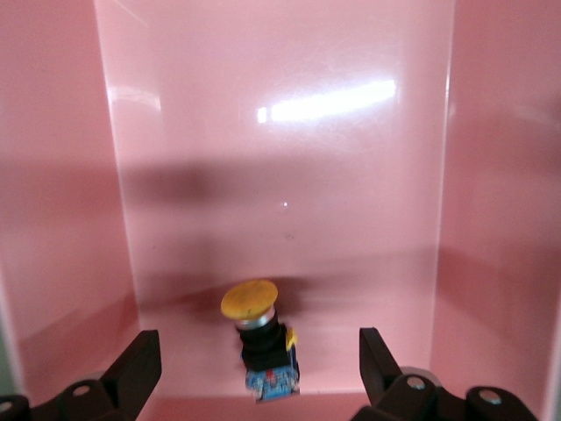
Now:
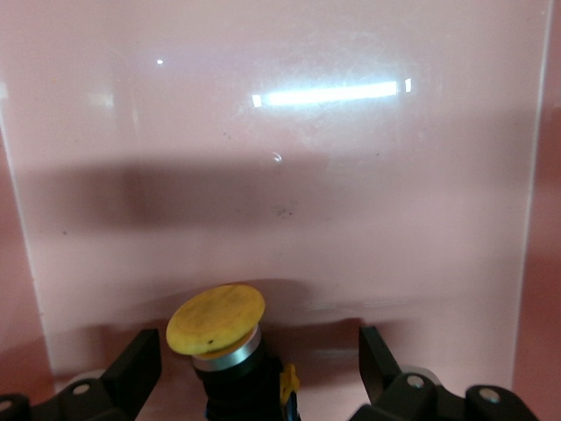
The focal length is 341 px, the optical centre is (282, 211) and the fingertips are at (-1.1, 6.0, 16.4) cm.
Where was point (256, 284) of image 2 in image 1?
[272, 279]
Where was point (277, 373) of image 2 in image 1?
[284, 333]
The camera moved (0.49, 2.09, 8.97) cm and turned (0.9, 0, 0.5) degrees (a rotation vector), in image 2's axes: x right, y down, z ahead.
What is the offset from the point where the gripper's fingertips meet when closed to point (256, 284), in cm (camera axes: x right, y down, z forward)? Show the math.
Same point in image 1: (272, 279)
Lens distortion: small
Corrected for the turn = (272, 279) rotated by (-0.9, 0, -0.5) degrees = (273, 285)
Parallax in x = 273 - 256 = 17 px
Pixels from centre = 273 - 282 = -9 px
Depth = (focal length × move right - pixels from centre × move ahead) / parallax = (341 × 0.49 - (-9) × 8.97) / 17 = (167.09 - (-80.73)) / 17 = 247.82 / 17 = 14.6 cm
Right of the camera = (x - centre x) × depth / focal length = (256 - 282) × 14.6 / 341 = -1.1 cm
Down from the camera = (y - centre y) × depth / focal length = (284 - 211) × 14.6 / 341 = 3.1 cm
From the fingertips = (right, down, depth) - fingertips = (-1.1, 3.1, 14.6) - (-1.1, 6.0, 16.4) = (0.0, -2.9, -1.8) cm
Between the fingers? no
